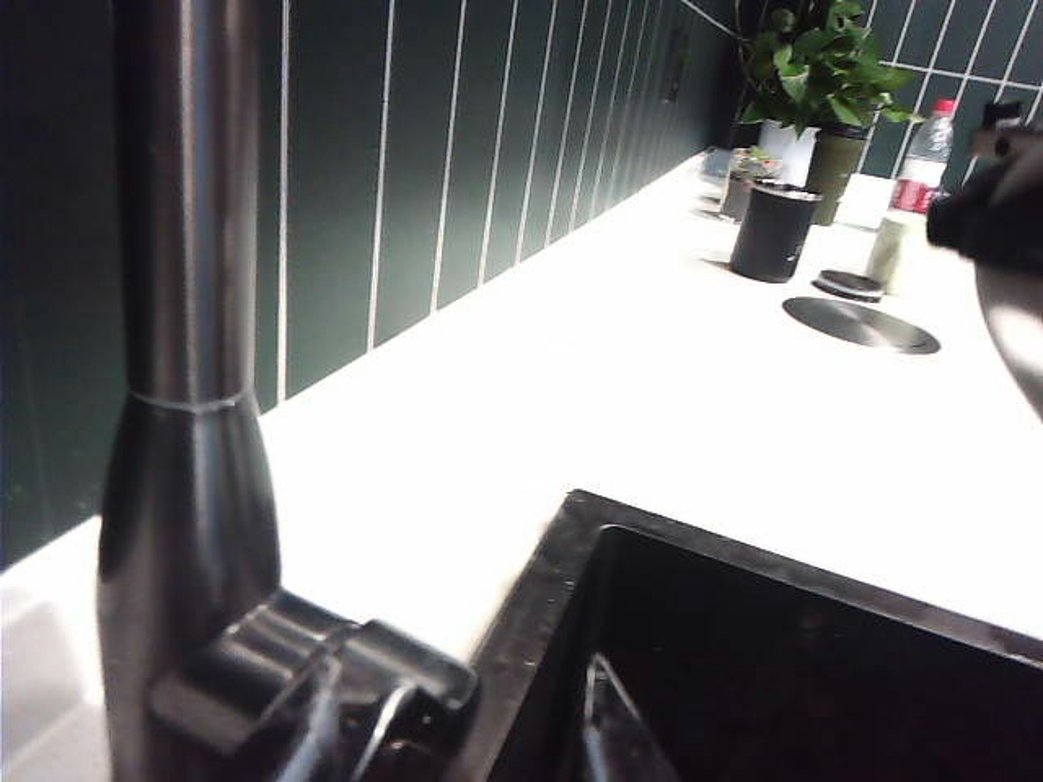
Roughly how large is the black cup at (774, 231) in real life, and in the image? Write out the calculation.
Actual size ≈ 10.9 cm
Endpoints: (761, 279), (788, 186)
Size in pixels = √((788 − 761)² + (279 − 186)²) = 97 px
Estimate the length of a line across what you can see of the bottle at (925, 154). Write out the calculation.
Actual size ≈ 6.2 cm
Endpoints: (908, 148), (946, 161)
Size in pixels = √((946 − 908)² + (161 − 148)²) = 40 px
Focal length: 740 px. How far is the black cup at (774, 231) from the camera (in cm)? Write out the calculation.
Distance = focal length × actual size ÷ size in pixels = 740 × 10.9 ÷ 97 = 83.2 cm
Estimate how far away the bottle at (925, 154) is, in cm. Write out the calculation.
Distance = focal length × actual size ÷ size in pixels = 740 × 6.2 ÷ 40 = 114.7 cm
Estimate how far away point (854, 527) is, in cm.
43.2
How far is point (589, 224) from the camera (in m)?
0.81
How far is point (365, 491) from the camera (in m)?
0.39
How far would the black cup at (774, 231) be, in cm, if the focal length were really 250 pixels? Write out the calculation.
Distance = focal length × actual size ÷ size in pixels = 250 × 10.9 ÷ 97 = 28.1 cm
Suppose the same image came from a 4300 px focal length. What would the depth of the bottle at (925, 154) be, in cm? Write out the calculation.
Distance = focal length × actual size ÷ size in pixels = 4300 × 6.2 ÷ 40 = 666.5 cm
